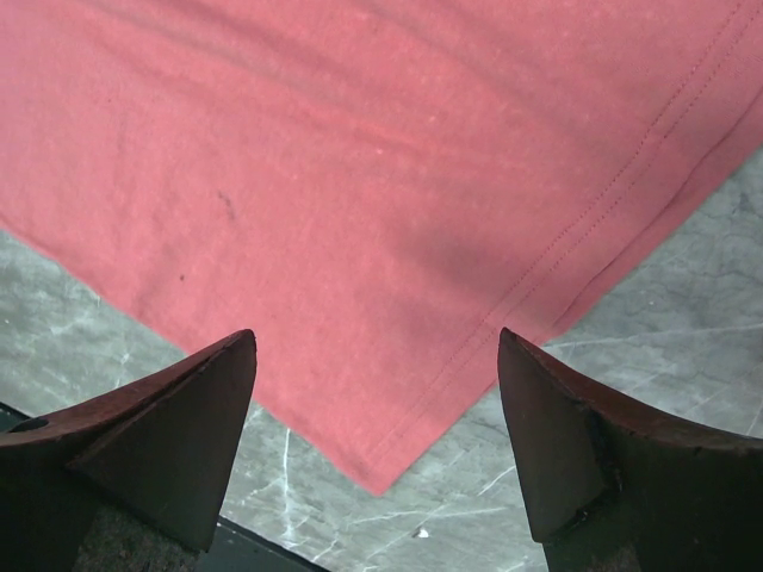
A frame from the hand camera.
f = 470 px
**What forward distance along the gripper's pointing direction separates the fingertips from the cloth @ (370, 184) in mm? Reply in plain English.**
The cloth @ (370, 184) is 77 millimetres ahead.

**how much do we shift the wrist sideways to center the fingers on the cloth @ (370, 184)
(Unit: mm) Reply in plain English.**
4 millimetres left, more or less.

